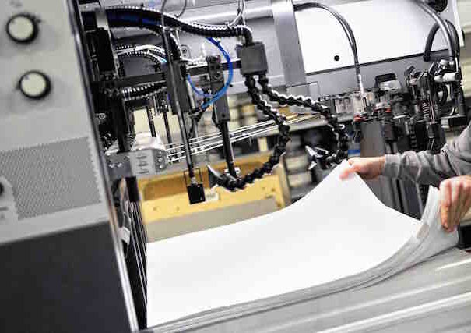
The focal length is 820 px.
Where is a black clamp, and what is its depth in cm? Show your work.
Pixel: (252, 58)
Edge pixels: (246, 45), (259, 74)
Size in pixels = sqrt((259 - 246)^2 + (74 - 45)^2) = 32 px
True size ≈ 8.6 cm
Distance from the camera = focal length * true size / size in pixels = 820 * 8.6 / 32 = 220.4 cm
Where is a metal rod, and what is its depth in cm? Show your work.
Pixel: (177, 106)
Edge pixels: (163, 31), (193, 181)
Size in pixels = sqrt((193 - 163)^2 + (181 - 31)^2) = 153 px
True size ≈ 40.2 cm
Distance from the camera = focal length * true size / size in pixels = 820 * 40.2 / 153 = 215.5 cm
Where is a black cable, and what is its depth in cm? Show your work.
Pixel: (173, 23)
Edge pixels: (106, 12), (252, 37)
Size in pixels = sqrt((252 - 106)^2 + (37 - 12)^2) = 148 px
True size ≈ 40.3 cm
Distance from the camera = focal length * true size / size in pixels = 820 * 40.3 / 148 = 223.3 cm
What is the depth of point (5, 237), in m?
1.961
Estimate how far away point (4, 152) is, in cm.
194.4
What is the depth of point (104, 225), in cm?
197.8
